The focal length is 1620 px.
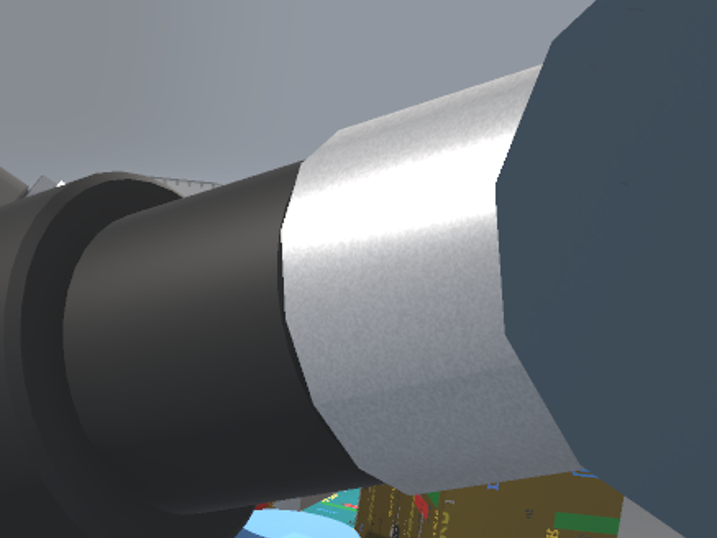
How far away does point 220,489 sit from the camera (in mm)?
282

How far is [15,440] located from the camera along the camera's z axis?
27.9 cm

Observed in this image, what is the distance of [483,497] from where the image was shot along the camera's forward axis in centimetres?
55.9

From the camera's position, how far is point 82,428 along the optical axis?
0.943 feet

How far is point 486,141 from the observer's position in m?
0.240
